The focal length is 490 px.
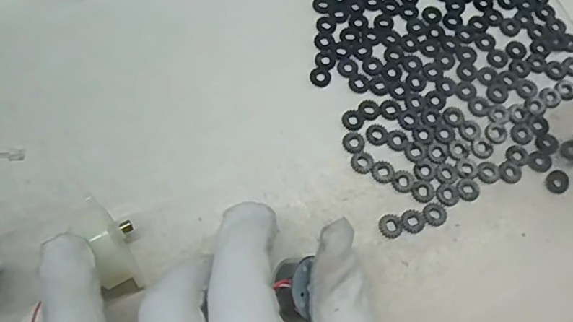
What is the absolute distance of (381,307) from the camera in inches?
8.19

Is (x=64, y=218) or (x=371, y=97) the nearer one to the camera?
(x=64, y=218)

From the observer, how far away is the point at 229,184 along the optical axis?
0.226 meters

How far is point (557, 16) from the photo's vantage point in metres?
0.267

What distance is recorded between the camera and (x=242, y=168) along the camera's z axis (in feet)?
0.752

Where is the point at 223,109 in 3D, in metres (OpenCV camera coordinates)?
(-0.031, -0.025, 0.238)

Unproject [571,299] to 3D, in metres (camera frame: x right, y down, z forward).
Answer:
(0.122, 0.059, 0.212)

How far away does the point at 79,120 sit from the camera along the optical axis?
0.233 metres

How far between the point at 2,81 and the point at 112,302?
0.401ft

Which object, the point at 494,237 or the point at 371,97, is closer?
the point at 494,237

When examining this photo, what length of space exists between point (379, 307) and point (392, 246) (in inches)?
1.07

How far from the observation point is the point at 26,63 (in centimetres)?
24.2

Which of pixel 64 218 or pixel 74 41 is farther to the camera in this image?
pixel 74 41

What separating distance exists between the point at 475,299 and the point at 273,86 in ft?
0.439

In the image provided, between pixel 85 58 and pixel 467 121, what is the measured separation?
19.2 centimetres

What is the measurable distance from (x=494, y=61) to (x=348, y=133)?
0.089 meters

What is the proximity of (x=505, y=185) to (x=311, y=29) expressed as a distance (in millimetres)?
123

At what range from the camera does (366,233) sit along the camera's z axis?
22.1cm

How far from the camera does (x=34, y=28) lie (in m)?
0.248

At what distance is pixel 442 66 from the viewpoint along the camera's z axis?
0.832 feet

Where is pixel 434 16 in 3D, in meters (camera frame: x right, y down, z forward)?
(0.080, -0.078, 0.264)
